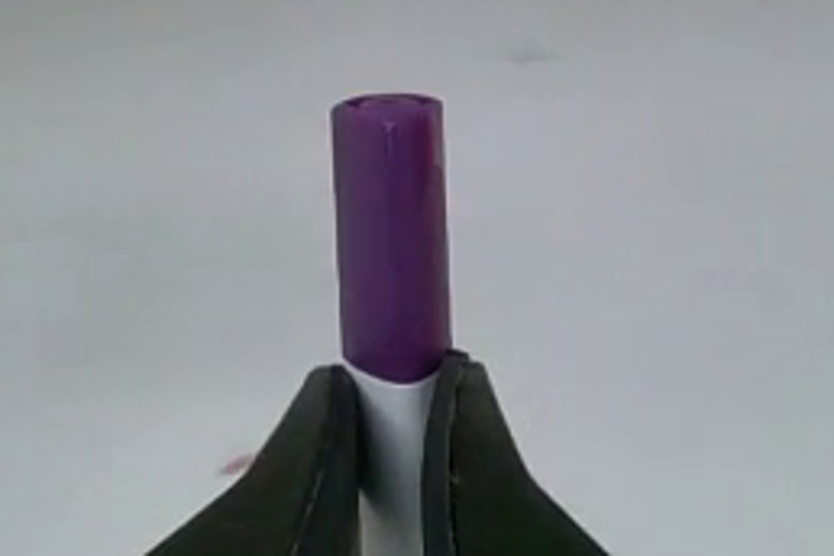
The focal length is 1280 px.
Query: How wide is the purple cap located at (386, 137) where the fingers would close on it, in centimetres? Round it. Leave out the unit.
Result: 1
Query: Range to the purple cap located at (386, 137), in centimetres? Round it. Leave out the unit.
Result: 13
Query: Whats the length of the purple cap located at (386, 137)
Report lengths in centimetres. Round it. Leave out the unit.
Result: 3
